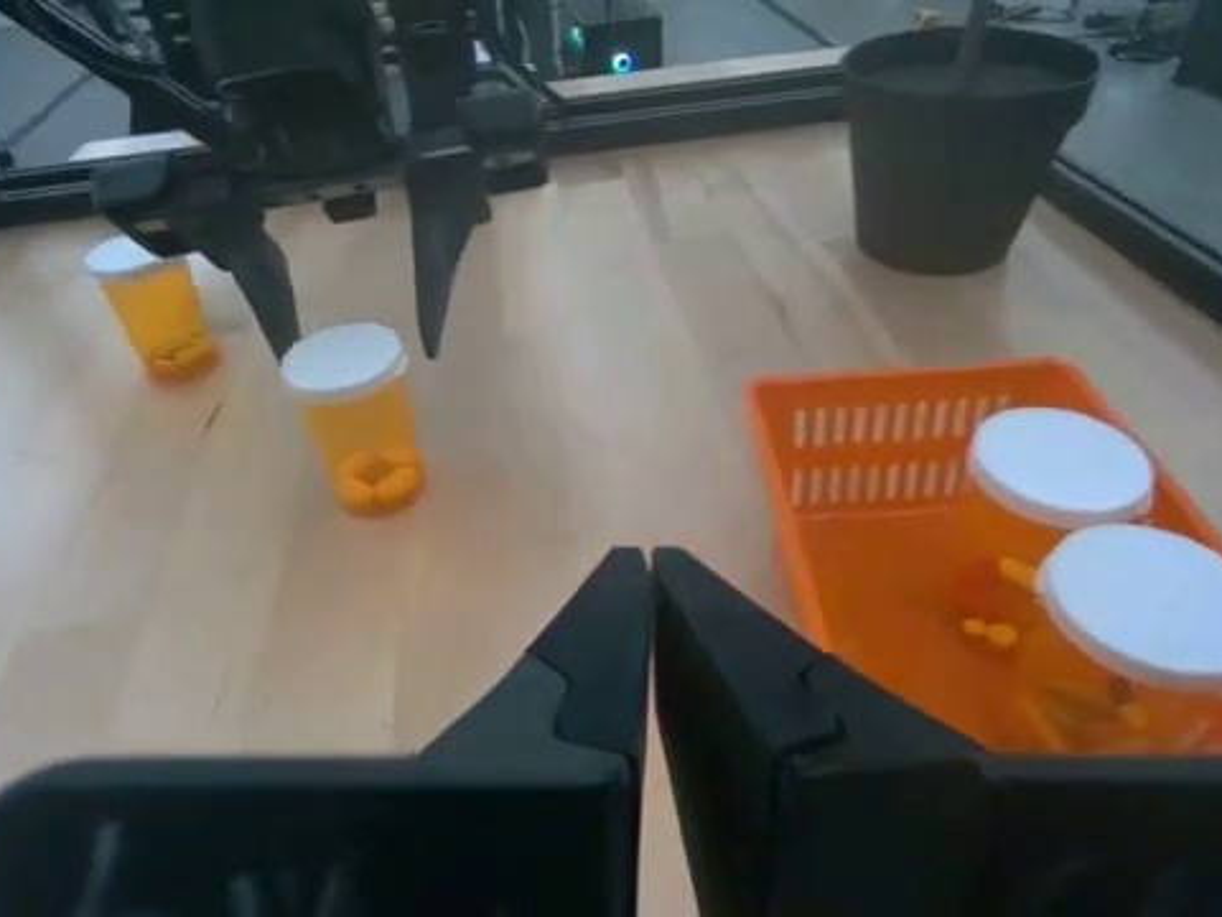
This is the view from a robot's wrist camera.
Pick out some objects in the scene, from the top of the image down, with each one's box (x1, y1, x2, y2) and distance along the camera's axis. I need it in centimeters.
1. black plant pot: [843, 28, 1100, 275], 40.2 cm
2. orange bottle white lid: [967, 408, 1156, 530], 23.1 cm

